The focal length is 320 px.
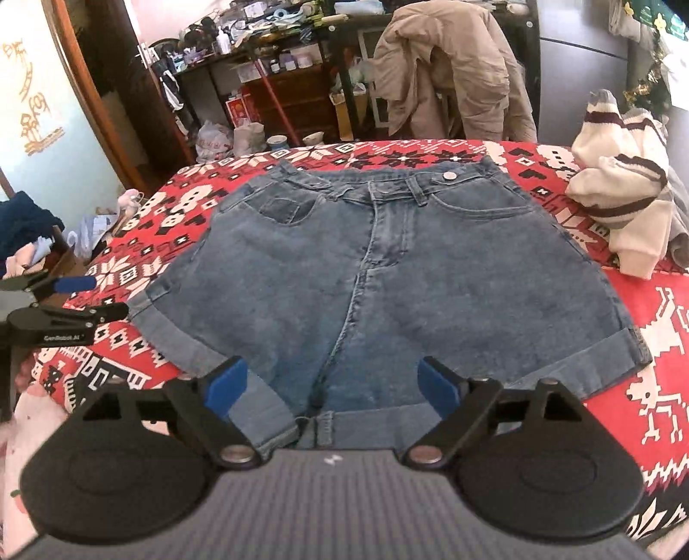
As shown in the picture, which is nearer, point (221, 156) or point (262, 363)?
point (262, 363)

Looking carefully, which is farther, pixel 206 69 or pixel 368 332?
pixel 206 69

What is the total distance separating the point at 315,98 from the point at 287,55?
0.336 m

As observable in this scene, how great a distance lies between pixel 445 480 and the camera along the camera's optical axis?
47 mm

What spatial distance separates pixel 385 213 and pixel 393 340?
16.0 cm

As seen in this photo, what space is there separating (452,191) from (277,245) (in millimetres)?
211

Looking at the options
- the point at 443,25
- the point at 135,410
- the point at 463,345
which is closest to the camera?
the point at 135,410

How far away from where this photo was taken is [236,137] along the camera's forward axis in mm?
1803

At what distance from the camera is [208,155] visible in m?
1.936

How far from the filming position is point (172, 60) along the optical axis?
1570mm

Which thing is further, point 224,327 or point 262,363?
point 224,327

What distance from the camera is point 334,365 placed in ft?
0.770

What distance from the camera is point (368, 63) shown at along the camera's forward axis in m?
1.476

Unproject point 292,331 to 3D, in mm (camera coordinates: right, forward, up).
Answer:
(-34, 265, -40)

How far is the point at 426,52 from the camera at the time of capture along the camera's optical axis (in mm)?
813

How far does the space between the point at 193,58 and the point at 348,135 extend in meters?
1.225

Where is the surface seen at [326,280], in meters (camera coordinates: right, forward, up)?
(-0.006, 0.294, 0.003)

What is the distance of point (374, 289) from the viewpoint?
275mm

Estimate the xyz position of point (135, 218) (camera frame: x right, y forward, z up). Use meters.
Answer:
(-0.394, 0.541, 0.131)

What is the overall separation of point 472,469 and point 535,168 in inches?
18.61

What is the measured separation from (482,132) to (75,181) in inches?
75.89

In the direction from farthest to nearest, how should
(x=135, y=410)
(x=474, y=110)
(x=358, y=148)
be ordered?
(x=474, y=110), (x=358, y=148), (x=135, y=410)

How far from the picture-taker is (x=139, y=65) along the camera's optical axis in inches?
56.69
